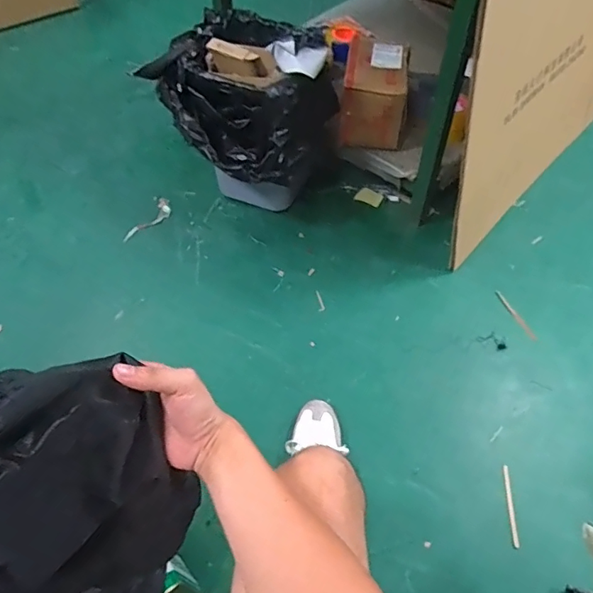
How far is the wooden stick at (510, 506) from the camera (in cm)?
97.6
